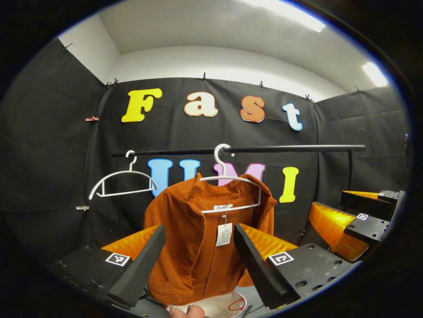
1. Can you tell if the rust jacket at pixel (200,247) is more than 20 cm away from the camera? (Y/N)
Y
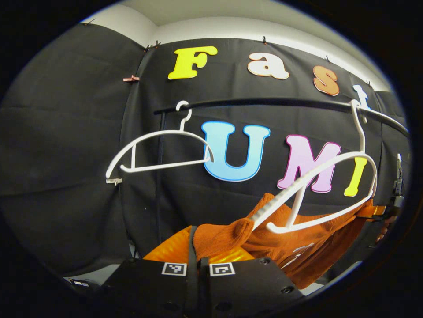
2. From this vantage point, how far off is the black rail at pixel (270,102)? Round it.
22 cm
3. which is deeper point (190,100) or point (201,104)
point (190,100)
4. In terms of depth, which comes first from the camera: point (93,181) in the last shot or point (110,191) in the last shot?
point (93,181) in the last shot
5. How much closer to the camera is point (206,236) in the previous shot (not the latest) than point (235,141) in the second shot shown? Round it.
31 cm
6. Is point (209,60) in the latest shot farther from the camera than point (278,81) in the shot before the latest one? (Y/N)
N
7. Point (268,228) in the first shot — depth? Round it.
40 cm
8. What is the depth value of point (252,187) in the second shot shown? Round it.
65 cm
